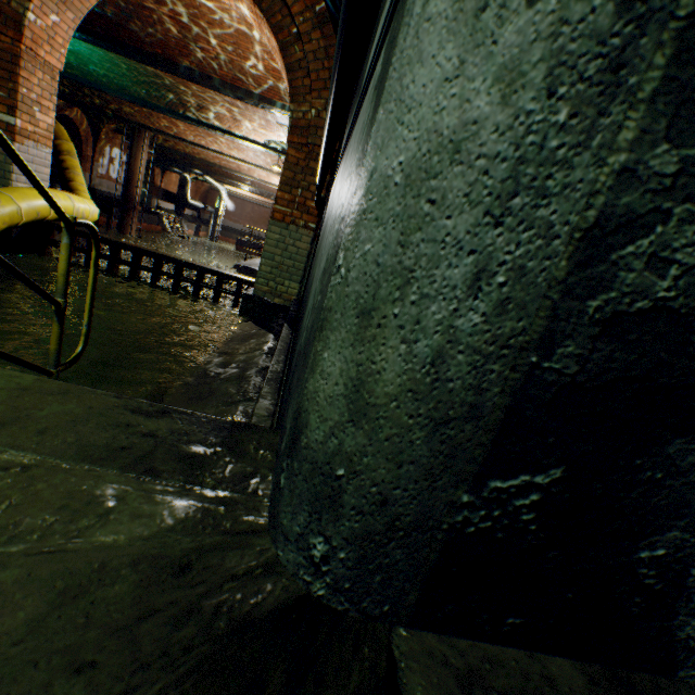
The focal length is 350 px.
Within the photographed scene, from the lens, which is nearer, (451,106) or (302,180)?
(451,106)

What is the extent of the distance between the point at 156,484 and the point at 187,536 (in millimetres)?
131

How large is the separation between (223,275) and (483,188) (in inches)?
209

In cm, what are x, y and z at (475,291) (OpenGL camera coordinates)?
(14, 6, -38)

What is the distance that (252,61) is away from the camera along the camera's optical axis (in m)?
7.62

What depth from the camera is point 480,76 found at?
0.35 m

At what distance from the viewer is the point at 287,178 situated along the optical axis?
4730mm

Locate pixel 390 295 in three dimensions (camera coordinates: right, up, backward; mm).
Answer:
(51, 62, -417)

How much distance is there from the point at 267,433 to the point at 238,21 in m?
8.61

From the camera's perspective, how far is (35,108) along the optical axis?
4.47 m

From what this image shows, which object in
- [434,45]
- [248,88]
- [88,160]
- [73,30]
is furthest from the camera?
[88,160]

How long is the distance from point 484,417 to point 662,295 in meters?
0.24

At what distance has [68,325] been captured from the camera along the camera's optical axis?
3.55 metres

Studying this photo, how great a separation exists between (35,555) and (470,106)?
29.3 inches

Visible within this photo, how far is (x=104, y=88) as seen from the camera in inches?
490

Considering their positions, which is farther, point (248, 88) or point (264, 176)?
point (264, 176)

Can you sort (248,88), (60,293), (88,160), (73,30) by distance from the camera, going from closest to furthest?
(60,293), (73,30), (248,88), (88,160)

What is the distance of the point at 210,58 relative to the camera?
789 cm

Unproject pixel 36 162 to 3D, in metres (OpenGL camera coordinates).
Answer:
(-4.21, 2.51, -4.71)

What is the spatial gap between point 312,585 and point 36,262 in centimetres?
621

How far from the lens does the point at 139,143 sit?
19.1 m

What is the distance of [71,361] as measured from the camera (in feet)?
7.82

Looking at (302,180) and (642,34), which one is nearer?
(642,34)
